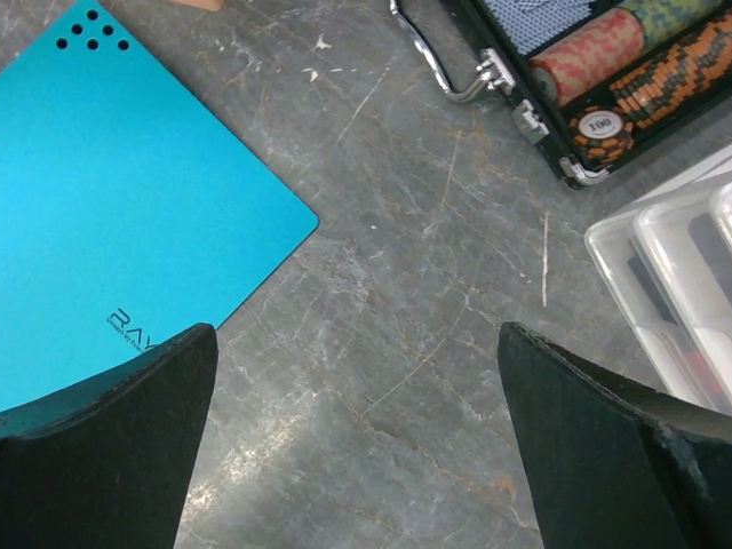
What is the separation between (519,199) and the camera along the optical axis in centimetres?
36.8

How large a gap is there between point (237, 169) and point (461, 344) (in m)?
0.207

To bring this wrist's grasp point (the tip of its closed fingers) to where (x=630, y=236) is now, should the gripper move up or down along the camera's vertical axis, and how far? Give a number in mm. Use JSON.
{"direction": "up", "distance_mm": 42}

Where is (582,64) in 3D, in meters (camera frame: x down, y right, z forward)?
(-0.140, 0.144, 0.329)

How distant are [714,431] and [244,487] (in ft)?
1.127

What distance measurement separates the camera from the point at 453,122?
1.214 ft

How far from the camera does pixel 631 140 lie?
0.340 meters

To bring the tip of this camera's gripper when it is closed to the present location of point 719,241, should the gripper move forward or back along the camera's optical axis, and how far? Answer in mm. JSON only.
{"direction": "forward", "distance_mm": 102}

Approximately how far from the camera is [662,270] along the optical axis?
0.296 m

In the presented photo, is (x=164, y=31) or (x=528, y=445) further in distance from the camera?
(x=164, y=31)

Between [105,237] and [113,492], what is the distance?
0.307 meters

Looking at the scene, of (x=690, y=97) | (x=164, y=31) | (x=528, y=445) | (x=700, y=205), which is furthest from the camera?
(x=164, y=31)

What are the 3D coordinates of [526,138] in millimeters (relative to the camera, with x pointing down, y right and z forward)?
(-102, 120, 371)

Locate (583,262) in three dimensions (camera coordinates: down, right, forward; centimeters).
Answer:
(-0.9, 16.2, 36.7)

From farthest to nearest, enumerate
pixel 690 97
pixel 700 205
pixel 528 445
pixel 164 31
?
pixel 164 31 → pixel 690 97 → pixel 700 205 → pixel 528 445

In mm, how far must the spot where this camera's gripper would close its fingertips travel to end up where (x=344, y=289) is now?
214

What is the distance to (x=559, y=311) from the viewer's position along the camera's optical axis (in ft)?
1.198

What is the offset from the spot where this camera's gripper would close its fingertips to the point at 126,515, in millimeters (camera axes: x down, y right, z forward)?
(28, -42, -58)

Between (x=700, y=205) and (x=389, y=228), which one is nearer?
(x=700, y=205)

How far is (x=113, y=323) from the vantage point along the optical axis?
35.2 centimetres

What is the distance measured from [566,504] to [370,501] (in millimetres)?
283

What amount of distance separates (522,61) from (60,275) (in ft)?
1.159

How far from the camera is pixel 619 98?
337 millimetres

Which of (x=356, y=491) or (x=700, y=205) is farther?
(x=356, y=491)

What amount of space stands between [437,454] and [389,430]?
0.039 m

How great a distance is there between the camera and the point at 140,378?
0.098 m

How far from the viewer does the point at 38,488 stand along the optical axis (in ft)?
0.219
